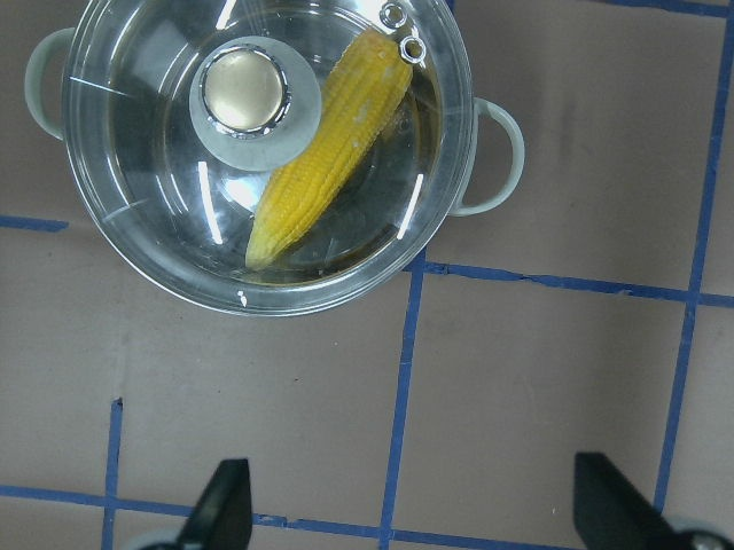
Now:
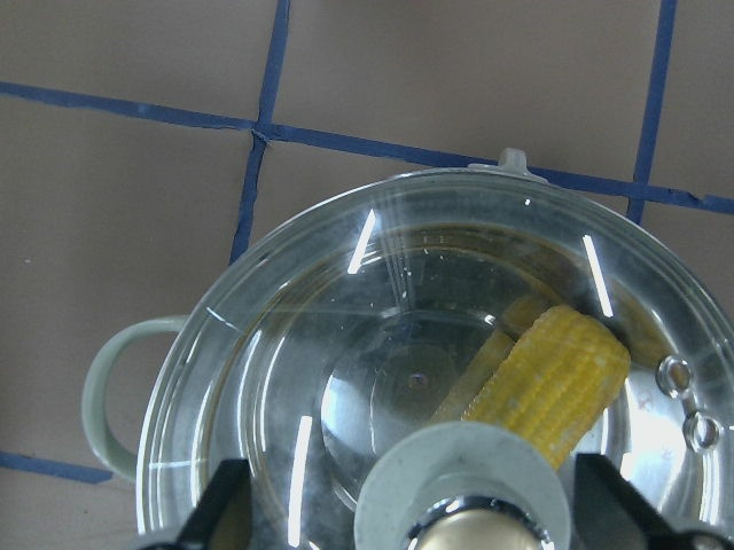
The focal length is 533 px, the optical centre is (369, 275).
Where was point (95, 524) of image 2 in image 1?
[58, 263]
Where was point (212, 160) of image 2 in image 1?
out of view
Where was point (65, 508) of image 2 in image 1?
[34, 253]
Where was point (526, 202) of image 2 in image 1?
out of view
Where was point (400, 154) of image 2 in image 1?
out of view
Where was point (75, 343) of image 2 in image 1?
[30, 125]
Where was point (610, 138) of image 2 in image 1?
out of view
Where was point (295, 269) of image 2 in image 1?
out of view
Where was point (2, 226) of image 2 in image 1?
out of view
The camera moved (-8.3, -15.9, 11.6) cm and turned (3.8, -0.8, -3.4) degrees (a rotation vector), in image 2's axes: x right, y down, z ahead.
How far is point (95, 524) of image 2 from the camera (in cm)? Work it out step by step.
In image 1: (58, 263)
Lens distortion: small
Corrected for the turn = (58, 263) rotated by (-3.8, 0.8, 3.4) degrees = (68, 280)
Disparity in y = 280 - 524 = -244 px
Pixels from centre = 280 - 275 = 5 px
Depth = (focal length * move down - pixels from centre * move ahead) / disparity = (533 * (-15.9) - 5 * 11.6) / (-244) = (-8474.7 - 58) / (-244) = -8532.7 / (-244) = 35.0 cm
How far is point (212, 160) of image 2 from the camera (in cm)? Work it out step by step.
In image 1: out of view, so can't triangulate
Estimated depth ~ 34.3 cm
